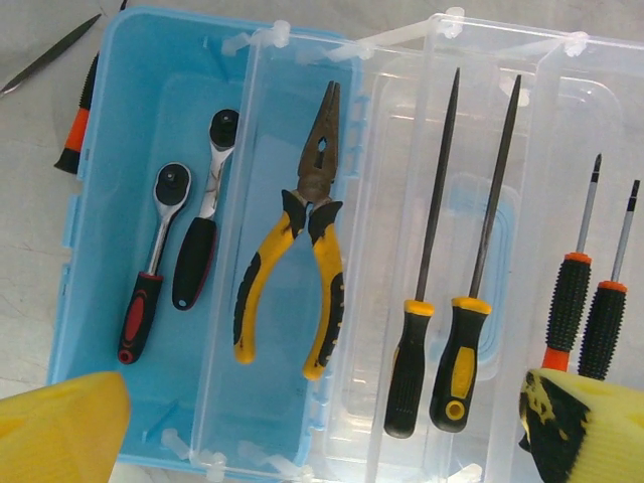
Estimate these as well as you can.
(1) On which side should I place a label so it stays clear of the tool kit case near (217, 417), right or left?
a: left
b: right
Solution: b
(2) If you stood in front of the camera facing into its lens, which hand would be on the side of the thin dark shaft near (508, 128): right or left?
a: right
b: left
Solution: b
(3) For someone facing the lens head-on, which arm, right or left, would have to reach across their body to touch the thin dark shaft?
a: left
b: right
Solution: b
